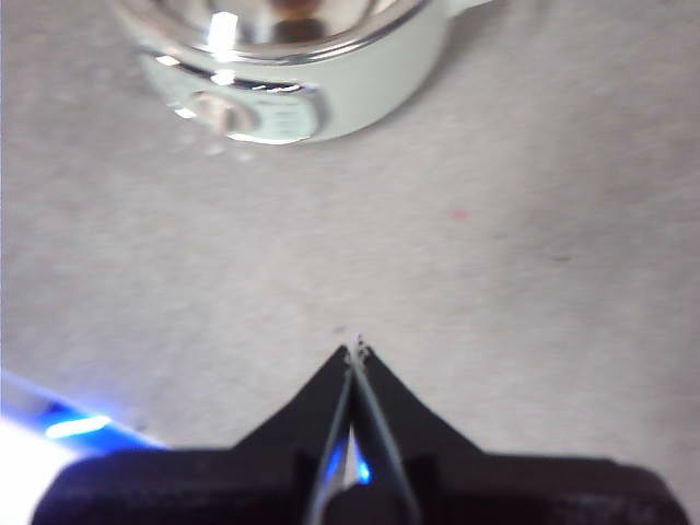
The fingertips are 10.3 inches off the floor.
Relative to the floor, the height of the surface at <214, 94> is 4.3 inches.
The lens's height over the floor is 15.3 inches.
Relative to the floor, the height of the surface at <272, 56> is 5.4 inches.
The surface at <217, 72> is 4.9 inches above the floor.
